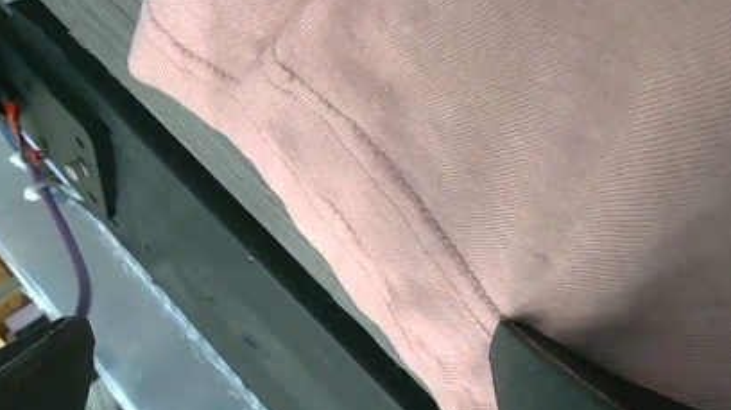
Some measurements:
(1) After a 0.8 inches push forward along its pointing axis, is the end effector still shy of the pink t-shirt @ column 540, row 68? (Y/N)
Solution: N.
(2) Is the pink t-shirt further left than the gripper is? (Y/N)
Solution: N.
